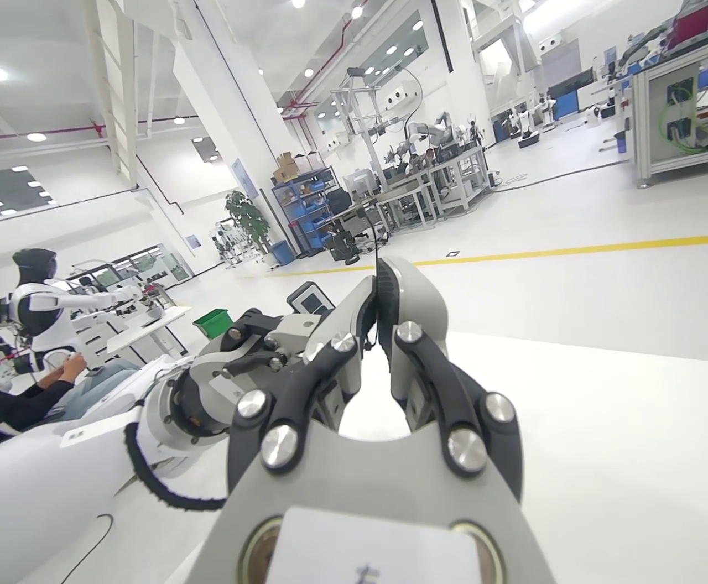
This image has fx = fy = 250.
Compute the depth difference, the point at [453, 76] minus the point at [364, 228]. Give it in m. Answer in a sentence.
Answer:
It's 1.04 m farther away.
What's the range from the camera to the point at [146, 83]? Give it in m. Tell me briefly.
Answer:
Estimated at 4.75 m.
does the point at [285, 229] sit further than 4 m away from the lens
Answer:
yes
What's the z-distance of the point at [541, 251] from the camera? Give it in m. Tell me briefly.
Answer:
About 1.94 m.
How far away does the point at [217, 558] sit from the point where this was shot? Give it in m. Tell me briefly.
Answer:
Approximately 0.04 m.
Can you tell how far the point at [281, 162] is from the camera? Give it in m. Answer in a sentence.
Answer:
The point at [281, 162] sits about 4.75 m away.
